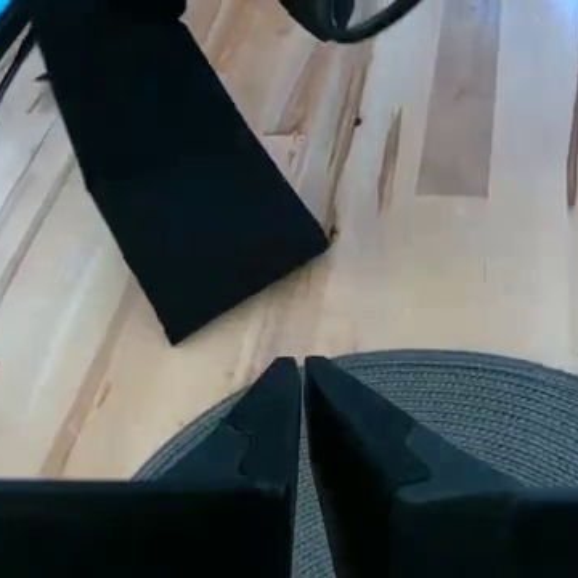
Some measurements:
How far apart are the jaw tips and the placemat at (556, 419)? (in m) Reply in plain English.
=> Roughly 0.213 m.
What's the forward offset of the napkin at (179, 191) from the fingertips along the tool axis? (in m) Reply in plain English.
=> Approx. 0.298 m.
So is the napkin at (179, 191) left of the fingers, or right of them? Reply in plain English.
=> Left, as far as I can tell.
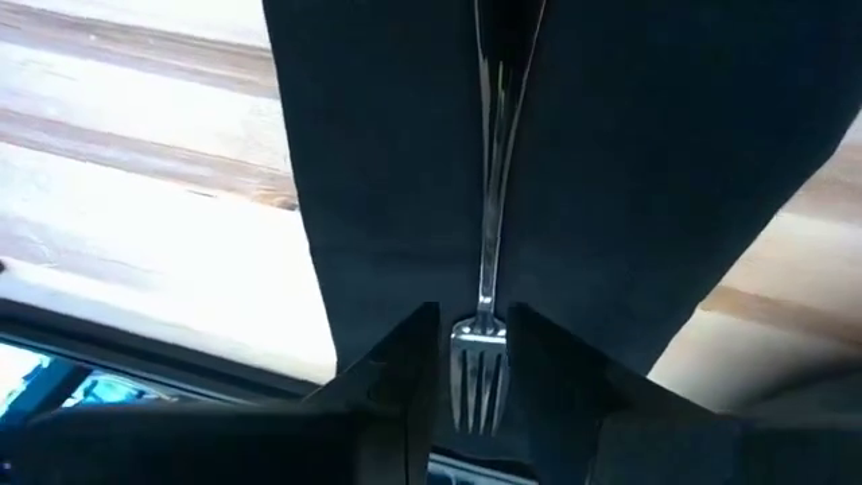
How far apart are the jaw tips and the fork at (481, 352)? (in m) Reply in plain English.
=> Roughly 0.057 m.
